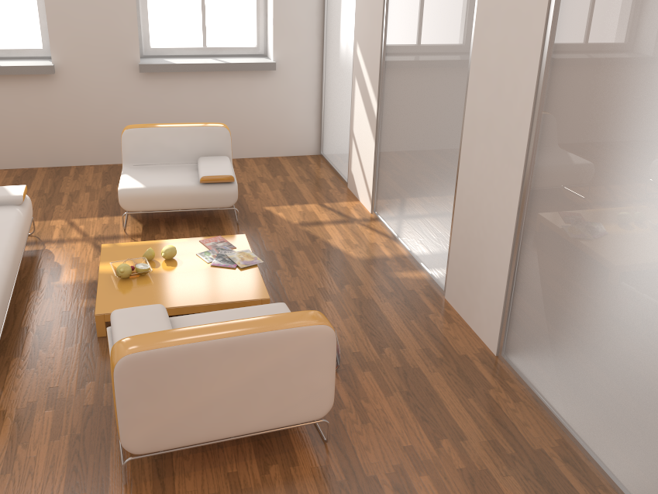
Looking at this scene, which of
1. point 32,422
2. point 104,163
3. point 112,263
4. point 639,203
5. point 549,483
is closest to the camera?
point 639,203

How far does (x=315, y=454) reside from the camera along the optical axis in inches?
121

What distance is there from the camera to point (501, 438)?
3.23 metres

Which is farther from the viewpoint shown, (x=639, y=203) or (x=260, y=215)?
(x=260, y=215)

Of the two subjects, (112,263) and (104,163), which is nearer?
(112,263)

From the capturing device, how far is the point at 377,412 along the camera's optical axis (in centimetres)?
337

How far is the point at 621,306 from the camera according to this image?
9.27ft

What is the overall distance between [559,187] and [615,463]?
4.01 ft

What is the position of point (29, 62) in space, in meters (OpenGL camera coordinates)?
(-2.84, 1.75, -6.43)

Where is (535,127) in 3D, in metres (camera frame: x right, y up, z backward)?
(0.99, 0.57, -3.31)

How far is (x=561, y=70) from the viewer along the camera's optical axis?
3091mm

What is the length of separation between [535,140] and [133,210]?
124 inches

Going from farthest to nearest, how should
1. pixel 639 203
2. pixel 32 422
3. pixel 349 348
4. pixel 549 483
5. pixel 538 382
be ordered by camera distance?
pixel 349 348 > pixel 538 382 > pixel 32 422 > pixel 549 483 > pixel 639 203

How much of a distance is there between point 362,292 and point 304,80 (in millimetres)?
3288

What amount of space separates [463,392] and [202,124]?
133 inches

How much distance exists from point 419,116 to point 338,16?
7.17 feet

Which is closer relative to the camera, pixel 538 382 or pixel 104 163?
pixel 538 382

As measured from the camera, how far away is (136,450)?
2766mm

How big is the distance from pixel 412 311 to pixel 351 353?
0.64 metres

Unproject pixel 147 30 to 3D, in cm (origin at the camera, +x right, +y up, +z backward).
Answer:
(-181, 216, -679)

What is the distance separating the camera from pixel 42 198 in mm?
5931

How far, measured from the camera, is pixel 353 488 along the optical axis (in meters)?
2.90

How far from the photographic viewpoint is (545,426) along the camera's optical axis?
3317 millimetres
